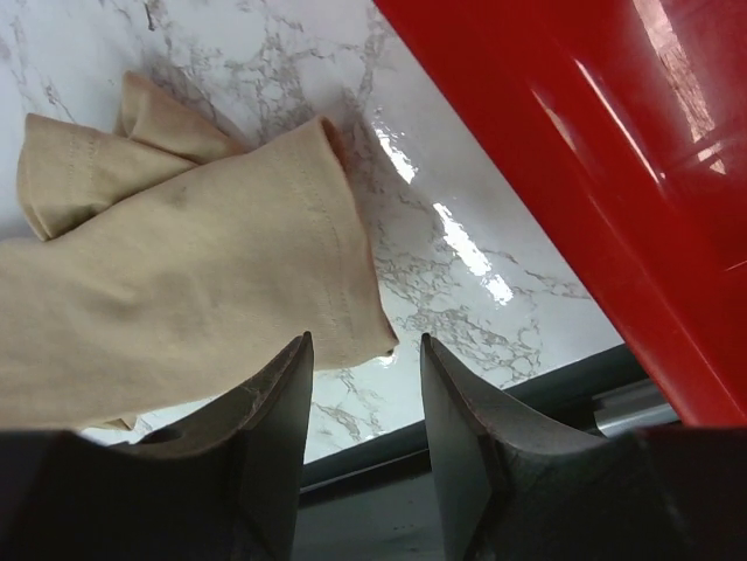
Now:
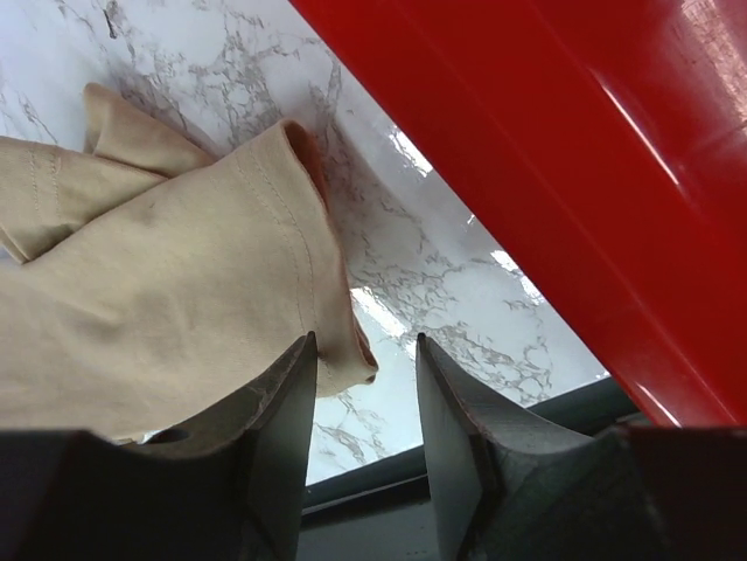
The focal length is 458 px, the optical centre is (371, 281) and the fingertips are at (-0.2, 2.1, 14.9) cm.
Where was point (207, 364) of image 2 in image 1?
[228, 340]
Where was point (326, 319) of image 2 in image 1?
[354, 297]
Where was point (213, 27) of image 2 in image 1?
[253, 27]
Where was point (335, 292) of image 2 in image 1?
[363, 274]
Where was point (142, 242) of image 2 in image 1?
[170, 224]
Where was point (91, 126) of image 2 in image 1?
[126, 112]
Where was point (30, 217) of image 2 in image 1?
[62, 196]
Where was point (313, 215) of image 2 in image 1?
[343, 204]
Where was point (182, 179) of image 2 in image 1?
[216, 165]
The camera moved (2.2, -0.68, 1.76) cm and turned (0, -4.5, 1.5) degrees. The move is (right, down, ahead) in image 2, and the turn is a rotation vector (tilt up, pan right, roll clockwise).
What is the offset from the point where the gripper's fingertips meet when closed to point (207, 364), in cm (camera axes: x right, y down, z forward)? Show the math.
Same point in image 1: (228, 340)
Lens distortion: small
Without the rotation = (228, 340) rotated by (0, 4.5, -1.5) degrees = (268, 342)
Shift in x = 268 - 207 = 61 px
Pixels from centre = 268 - 371 = -103 px
Depth = (focal length * move right - pixels from centre * move ahead) / shift = (458 * 2.2 - (-103) * 1.76) / 61 = (1007.6 - (-181.28)) / 61 = 1188.88 / 61 = 19.5 cm
Right of the camera = (x - centre x) * depth / focal length = (207 - 371) * 19.5 / 458 = -7.0 cm
Down from the camera = (y - centre y) * depth / focal length = (364 - 281) * 19.5 / 458 = 3.5 cm
Offset = (right, down, depth) - fingertips = (-7.0, 3.5, 19.5) - (-0.2, 2.1, 14.9) = (-6.8, 1.4, 4.6) cm
Between the fingers? no
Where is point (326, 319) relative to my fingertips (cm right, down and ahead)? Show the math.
Same point in image 1: (354, 297)
Lens distortion: small
Without the rotation = (354, 297) rotated by (0, 4.5, -1.5) degrees = (390, 297)
Shift in x = 390 - 326 = 64 px
Pixels from centre = 390 - 371 = 19 px
Depth = (focal length * move right - pixels from centre * move ahead) / shift = (458 * 2.2 - 19 * 1.76) / 64 = (1007.6 - 33.44) / 64 = 974.16 / 64 = 15.2 cm
Right of the camera = (x - centre x) * depth / focal length = (326 - 371) * 15.2 / 458 = -1.5 cm
Down from the camera = (y - centre y) * depth / focal length = (319 - 281) * 15.2 / 458 = 1.3 cm
Offset = (right, down, depth) - fingertips = (-1.5, 1.3, 15.2) - (-0.2, 2.1, 14.9) = (-1.3, -0.8, 0.3) cm
Between the fingers? maybe
